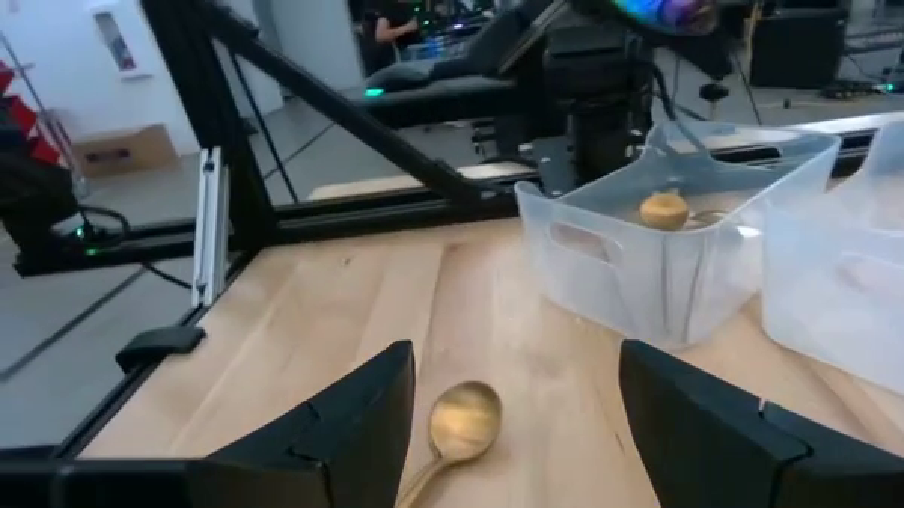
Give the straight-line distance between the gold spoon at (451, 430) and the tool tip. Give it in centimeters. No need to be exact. It's 14 cm.
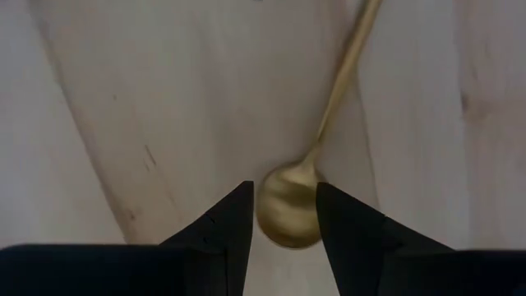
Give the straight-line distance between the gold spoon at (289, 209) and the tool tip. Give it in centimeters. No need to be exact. It's 2 cm.
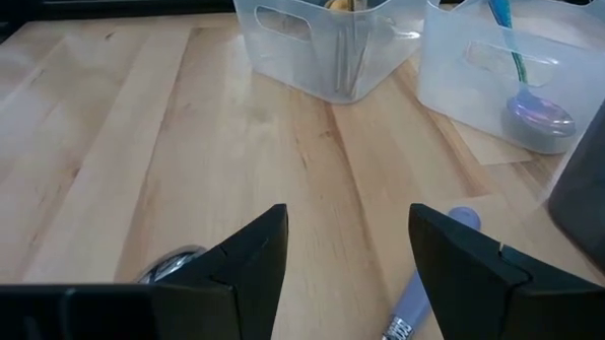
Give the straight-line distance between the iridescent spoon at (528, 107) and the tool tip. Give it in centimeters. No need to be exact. It's 19 cm.
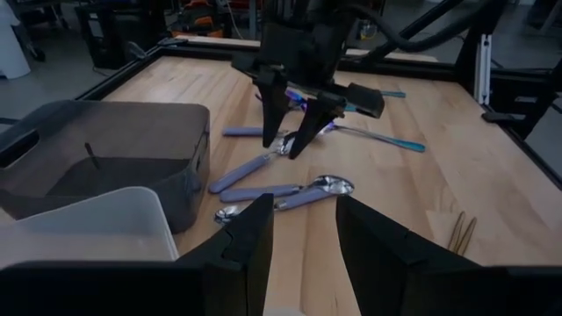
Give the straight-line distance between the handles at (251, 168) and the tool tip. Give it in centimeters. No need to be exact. It's 27 cm.
